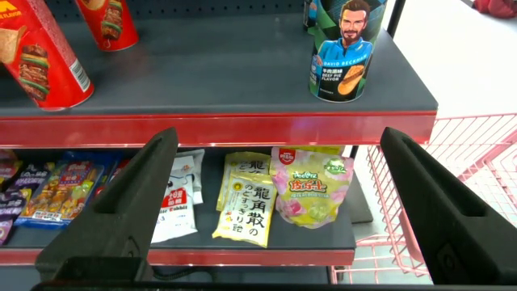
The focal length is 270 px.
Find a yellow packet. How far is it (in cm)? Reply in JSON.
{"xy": [251, 198], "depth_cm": 71.0}
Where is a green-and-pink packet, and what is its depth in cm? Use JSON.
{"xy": [311, 186], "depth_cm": 60.7}
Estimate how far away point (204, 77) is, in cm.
35.9
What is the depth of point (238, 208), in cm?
68.8
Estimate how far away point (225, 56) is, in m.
0.40
